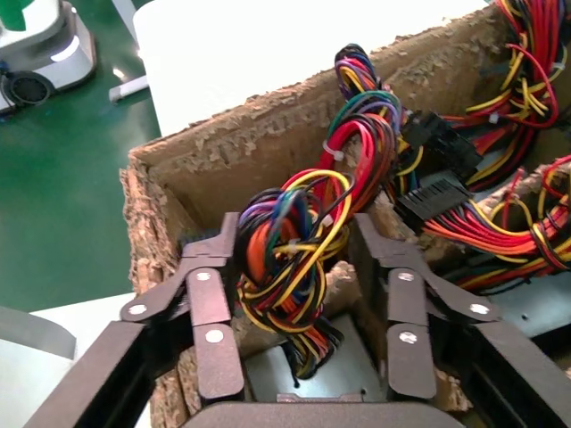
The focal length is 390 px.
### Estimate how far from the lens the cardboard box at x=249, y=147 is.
roughly 10in

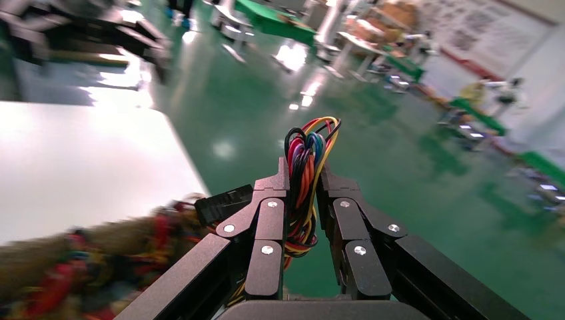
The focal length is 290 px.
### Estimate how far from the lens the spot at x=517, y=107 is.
roughly 192in

